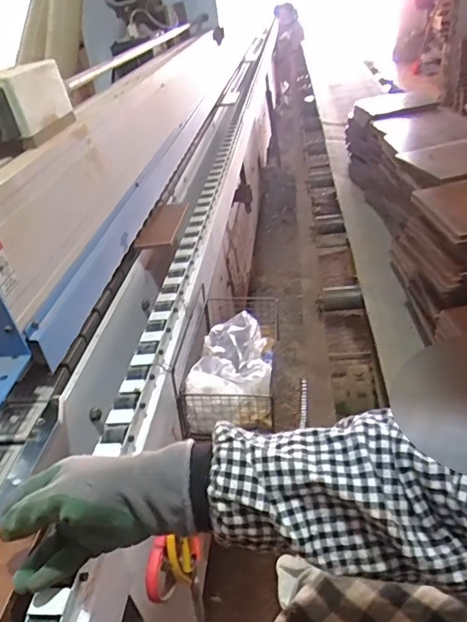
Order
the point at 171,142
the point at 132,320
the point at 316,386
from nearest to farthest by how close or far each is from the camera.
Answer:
the point at 132,320, the point at 316,386, the point at 171,142

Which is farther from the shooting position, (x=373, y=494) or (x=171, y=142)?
(x=171, y=142)

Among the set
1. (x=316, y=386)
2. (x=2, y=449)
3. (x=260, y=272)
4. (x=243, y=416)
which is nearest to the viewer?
(x=2, y=449)

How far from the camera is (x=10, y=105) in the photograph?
638mm

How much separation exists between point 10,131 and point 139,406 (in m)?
0.40

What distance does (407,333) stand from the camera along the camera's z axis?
100.6 cm

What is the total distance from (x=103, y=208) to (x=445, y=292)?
0.57m

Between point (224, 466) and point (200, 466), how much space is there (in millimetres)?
24

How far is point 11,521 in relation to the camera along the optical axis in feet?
1.22

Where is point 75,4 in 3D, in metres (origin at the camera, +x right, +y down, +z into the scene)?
(-0.568, -1.103, 1.764)

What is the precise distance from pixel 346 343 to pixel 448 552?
6.478 feet

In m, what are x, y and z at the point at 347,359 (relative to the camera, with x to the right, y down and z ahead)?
(0.442, 0.186, 1.892)

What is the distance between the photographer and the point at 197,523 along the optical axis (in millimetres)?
360

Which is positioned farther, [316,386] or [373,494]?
[316,386]

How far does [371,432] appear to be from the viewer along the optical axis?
357mm

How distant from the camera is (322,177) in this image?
207.4 cm

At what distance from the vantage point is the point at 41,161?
2.177ft

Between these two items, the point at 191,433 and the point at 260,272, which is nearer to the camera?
the point at 191,433

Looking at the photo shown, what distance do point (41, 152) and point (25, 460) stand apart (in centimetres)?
39.8

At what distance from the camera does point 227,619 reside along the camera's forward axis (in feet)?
4.04

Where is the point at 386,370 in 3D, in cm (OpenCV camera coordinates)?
(28.6, 11.0, 91.3)

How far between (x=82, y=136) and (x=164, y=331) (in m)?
0.33

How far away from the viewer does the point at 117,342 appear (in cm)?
86.1
